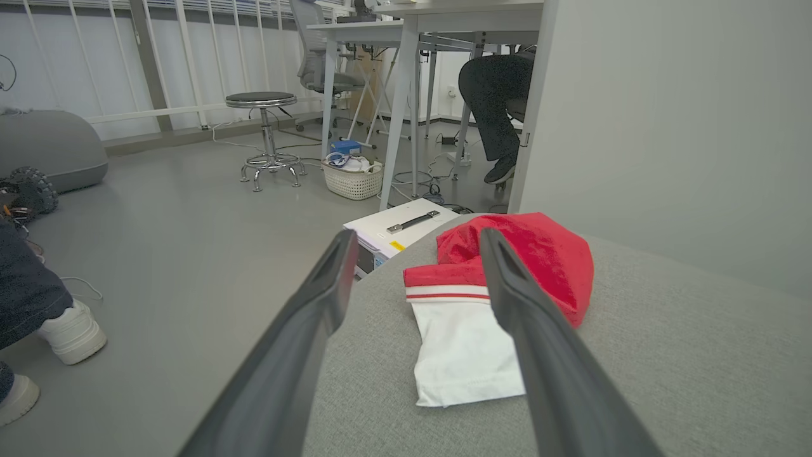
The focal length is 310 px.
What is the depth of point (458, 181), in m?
1.861
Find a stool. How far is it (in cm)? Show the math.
Location: (271, 160)
Opposite edges: (260, 92), (270, 171)
Size in pixels = √((270 - 260)² + (171 - 92)²) = 80 px
Real size ≈ 40.5 cm
Distance from the camera = focal length × real size / size in pixels = 310 × 40.5 / 80 = 156.9 cm
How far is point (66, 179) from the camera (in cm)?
147.1
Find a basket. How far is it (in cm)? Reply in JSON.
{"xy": [356, 185], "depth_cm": 147.7}
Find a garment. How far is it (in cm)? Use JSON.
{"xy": [495, 75], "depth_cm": 129.9}
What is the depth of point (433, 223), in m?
0.940
